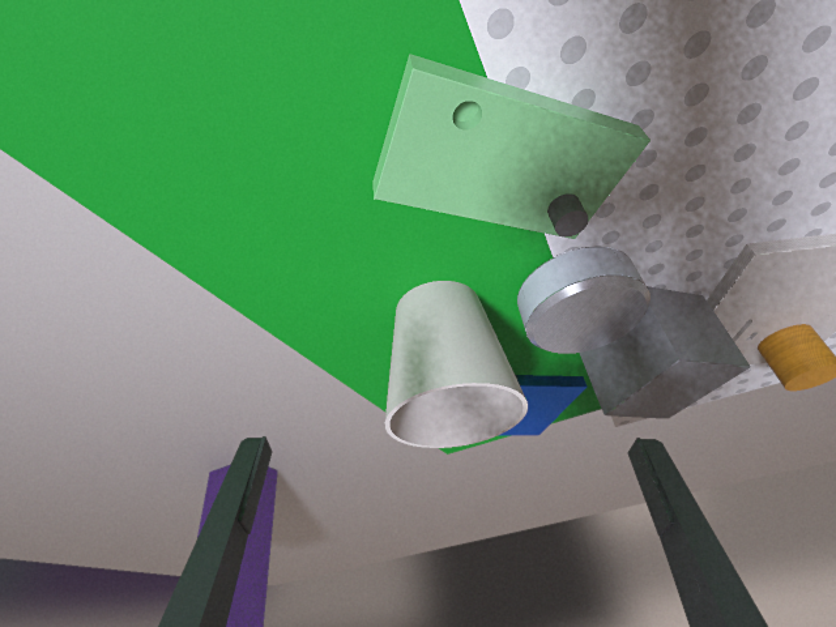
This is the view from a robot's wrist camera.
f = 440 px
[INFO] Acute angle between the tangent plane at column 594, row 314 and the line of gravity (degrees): 90
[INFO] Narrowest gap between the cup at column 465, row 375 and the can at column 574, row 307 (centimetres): 2.3
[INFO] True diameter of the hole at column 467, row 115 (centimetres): 1.4
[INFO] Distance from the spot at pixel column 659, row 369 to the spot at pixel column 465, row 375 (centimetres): 15.3
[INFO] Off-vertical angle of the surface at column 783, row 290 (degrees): 90
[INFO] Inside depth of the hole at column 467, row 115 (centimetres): 0.8
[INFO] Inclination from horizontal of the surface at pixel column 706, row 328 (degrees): 90
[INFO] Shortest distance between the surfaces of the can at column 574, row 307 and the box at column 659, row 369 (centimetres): 0.8
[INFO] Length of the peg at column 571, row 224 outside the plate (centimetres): 1.5
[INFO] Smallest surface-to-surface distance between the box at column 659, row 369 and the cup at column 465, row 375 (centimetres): 9.8
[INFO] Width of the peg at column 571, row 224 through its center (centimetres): 1.8
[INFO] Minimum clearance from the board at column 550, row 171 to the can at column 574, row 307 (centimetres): 2.1
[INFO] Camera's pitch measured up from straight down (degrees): 52
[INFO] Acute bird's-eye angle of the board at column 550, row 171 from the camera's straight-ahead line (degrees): 67
